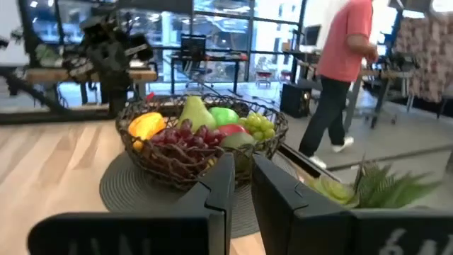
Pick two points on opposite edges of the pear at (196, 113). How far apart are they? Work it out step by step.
True size ~ 6.5 cm
Endpoints: (183, 110), (214, 119)
Apparent size = sqrt((214 - 183)**2 + (119 - 110)**2) = 32 px
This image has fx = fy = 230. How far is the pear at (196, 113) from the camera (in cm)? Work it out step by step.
Depth = focal length * true size / apparent size = 230 * 6.5 / 32 = 46.7 cm
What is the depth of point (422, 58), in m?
3.895
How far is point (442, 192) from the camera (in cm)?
189.4
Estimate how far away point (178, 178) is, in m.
0.340
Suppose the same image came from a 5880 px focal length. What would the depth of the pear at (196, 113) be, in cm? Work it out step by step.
Depth = focal length * true size / apparent size = 5880 * 6.5 / 32 = 1194.4 cm
